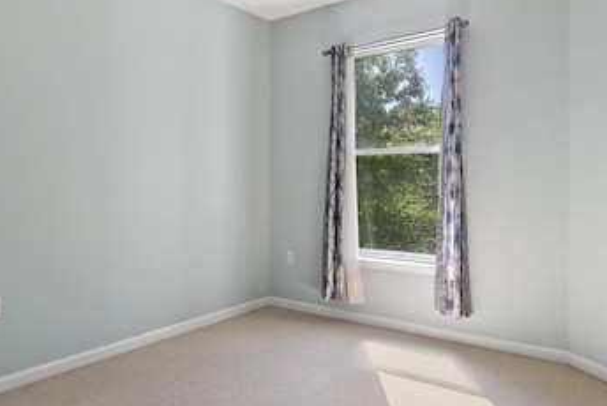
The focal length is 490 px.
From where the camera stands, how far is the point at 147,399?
2.47 meters

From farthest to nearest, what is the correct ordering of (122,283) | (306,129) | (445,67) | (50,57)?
(306,129) > (445,67) > (122,283) > (50,57)

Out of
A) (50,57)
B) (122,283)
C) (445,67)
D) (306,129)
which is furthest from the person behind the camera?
(306,129)

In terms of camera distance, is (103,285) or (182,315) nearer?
(103,285)

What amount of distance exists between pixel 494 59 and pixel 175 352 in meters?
2.90

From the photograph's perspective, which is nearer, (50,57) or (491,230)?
(50,57)

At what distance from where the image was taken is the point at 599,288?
3.22 m

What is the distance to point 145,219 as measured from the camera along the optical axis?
10.7 feet

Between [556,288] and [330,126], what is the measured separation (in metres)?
1.91

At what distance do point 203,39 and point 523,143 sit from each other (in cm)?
236

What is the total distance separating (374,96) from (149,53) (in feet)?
6.10

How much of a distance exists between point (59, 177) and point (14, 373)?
1105 mm

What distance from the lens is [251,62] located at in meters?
4.31

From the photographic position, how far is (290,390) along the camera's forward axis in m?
2.74

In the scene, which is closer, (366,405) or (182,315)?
(366,405)

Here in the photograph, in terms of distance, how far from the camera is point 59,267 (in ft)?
8.80

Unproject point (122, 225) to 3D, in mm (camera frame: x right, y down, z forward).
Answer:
(-1198, 147, 3088)

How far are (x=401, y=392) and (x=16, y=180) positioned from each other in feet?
7.80

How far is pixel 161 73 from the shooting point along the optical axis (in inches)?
132

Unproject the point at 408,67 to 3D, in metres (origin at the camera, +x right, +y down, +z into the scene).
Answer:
(0.77, -1.05, 4.02)

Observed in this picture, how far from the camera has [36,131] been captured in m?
2.53

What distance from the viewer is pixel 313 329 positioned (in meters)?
3.92

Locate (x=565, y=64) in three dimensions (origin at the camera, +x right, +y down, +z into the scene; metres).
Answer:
(1.56, -0.86, 3.36)
